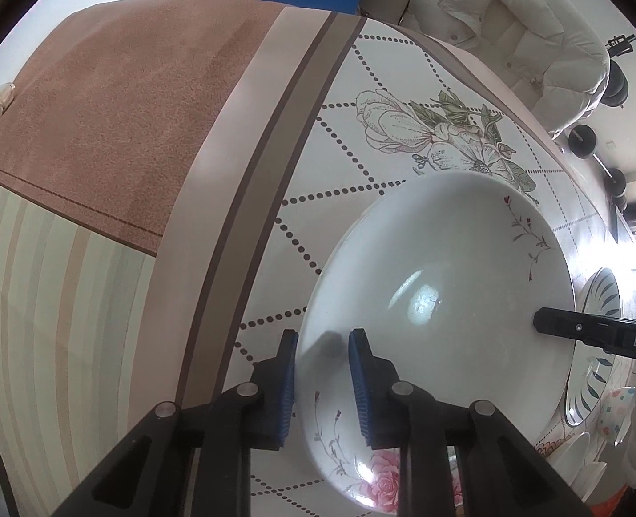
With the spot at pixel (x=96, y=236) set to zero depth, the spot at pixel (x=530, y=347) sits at four centimetres.
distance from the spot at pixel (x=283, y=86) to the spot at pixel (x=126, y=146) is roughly ten centimetres
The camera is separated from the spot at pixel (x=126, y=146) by thirteen centimetres.
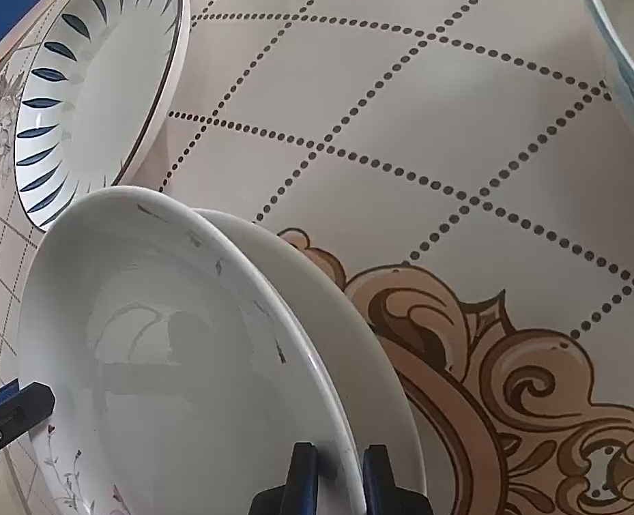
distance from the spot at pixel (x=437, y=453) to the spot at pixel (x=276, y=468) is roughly six centimetres
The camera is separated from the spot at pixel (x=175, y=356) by sixteen centimetres.
